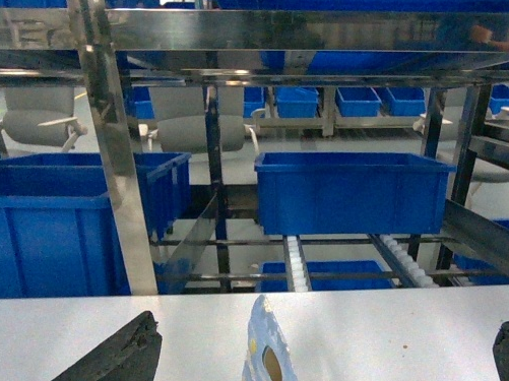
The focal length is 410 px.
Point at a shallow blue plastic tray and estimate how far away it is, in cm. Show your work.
Position in the image: (310, 192)
Edges: (258, 193), (444, 193)
Span in pixels = 444 - 258 = 186 px
Physical span ≈ 43.7 cm
Distance = focal length × physical span / span in pixels = 410 × 43.7 / 186 = 96.3 cm
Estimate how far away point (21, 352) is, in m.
0.478
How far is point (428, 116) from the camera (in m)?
1.139
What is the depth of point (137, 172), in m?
0.488
